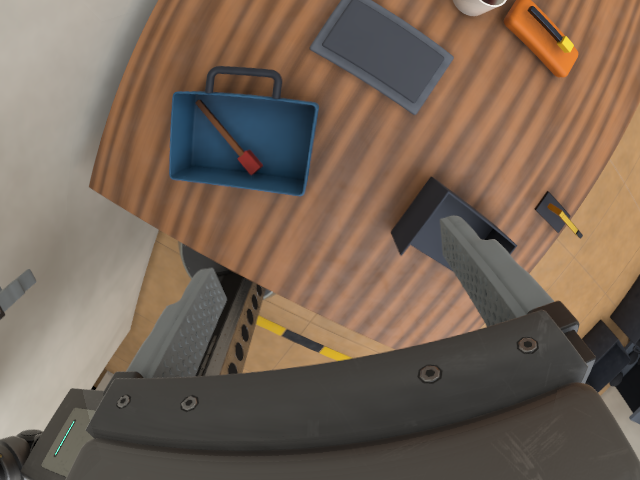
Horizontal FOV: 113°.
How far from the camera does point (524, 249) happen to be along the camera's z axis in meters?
0.610

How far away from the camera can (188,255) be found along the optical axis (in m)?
1.338

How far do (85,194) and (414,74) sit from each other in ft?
2.644

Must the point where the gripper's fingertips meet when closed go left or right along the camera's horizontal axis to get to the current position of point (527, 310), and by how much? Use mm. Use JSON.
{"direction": "right", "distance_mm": 54}

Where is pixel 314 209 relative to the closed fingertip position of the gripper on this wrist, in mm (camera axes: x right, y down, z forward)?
(-13, -66, 433)

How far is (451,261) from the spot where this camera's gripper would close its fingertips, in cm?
5.8

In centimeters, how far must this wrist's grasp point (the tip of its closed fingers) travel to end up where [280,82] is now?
34.6

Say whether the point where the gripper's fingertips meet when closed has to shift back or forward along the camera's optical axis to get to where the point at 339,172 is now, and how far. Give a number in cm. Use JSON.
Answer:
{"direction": "forward", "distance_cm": 40.3}

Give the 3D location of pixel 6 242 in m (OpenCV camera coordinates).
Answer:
(-0.615, 0.005, 0.422)

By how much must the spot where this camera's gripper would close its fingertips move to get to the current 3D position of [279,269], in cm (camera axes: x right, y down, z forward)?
(-8.4, 4.9, 48.9)

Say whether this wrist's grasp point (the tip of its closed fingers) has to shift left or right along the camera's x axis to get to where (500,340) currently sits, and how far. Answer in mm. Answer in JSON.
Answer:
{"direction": "right", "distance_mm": 33}

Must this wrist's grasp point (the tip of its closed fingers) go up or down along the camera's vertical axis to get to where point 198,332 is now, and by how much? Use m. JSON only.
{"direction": "down", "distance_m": 0.028}

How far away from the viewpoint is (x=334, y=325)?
1.801 meters

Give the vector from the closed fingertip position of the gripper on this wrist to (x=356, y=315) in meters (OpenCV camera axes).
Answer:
(0.076, 0.154, 0.534)

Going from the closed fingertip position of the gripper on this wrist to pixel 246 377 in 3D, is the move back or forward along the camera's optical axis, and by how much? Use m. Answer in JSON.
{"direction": "back", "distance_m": 0.087}

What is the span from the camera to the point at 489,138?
51.6 cm

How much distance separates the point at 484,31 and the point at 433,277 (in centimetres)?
49.3

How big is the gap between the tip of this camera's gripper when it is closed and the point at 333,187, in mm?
428

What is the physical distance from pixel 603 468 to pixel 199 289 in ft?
0.481

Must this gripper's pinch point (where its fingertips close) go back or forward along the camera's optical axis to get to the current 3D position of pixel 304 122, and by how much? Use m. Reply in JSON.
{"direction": "forward", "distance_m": 0.364}
